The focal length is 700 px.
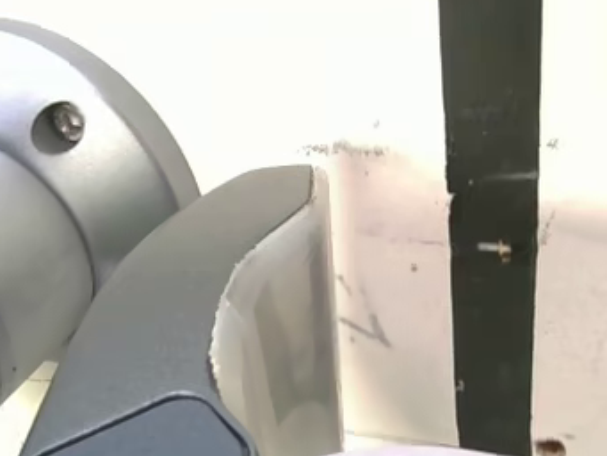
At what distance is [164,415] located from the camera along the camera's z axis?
7.3cm

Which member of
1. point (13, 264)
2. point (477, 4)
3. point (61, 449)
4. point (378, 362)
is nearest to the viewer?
point (61, 449)

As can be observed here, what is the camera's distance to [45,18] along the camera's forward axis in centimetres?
17.2

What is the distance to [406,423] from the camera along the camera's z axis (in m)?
0.20

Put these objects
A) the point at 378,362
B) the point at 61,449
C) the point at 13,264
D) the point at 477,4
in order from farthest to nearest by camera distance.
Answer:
the point at 378,362
the point at 13,264
the point at 477,4
the point at 61,449

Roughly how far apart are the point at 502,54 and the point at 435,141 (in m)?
0.02

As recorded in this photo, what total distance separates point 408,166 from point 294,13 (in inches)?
1.66

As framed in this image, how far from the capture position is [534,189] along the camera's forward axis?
0.497 ft

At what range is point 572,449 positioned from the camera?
184mm

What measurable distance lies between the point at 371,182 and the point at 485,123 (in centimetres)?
3.0

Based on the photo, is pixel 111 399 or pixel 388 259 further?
pixel 388 259

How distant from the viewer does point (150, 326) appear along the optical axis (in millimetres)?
85

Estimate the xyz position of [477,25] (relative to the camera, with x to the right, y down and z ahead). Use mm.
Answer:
(35, -40, 138)

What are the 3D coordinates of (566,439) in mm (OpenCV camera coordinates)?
(71, 57, 183)

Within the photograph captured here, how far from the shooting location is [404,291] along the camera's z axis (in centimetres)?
17.7

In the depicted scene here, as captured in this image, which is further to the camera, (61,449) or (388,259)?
(388,259)

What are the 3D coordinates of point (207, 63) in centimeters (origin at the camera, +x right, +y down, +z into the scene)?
(-2.2, -3.8, 16.3)

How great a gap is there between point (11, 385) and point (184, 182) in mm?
63

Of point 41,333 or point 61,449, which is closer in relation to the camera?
point 61,449

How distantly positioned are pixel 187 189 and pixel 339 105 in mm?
47

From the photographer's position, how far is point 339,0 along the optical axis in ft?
0.48

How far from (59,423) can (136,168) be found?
0.339 feet

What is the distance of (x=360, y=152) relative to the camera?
16.1cm
